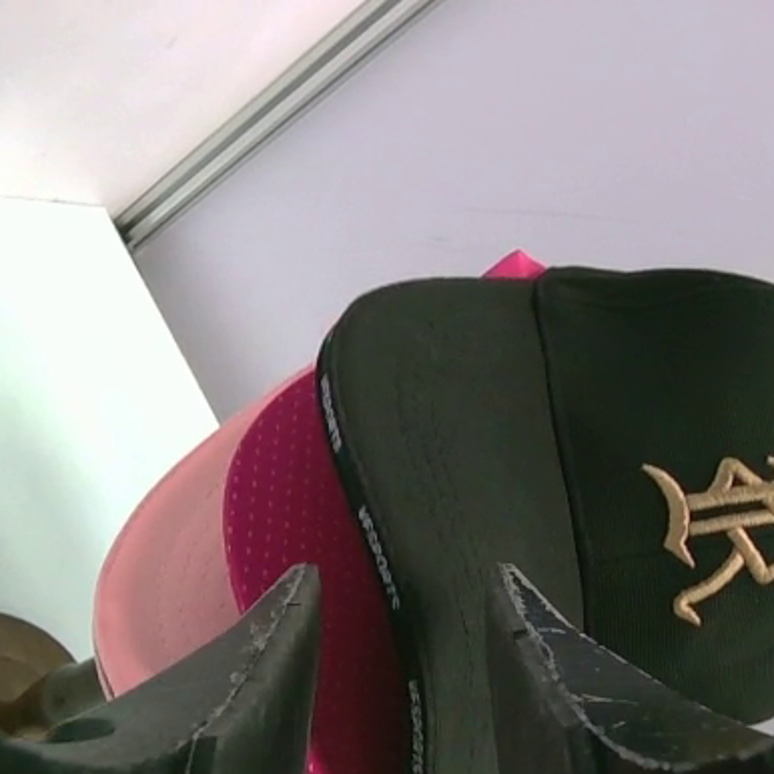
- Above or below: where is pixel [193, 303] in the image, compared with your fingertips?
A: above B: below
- A
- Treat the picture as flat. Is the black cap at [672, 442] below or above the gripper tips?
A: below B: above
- B
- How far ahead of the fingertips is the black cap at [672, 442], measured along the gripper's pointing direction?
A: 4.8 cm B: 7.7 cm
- B
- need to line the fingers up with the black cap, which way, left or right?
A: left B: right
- B
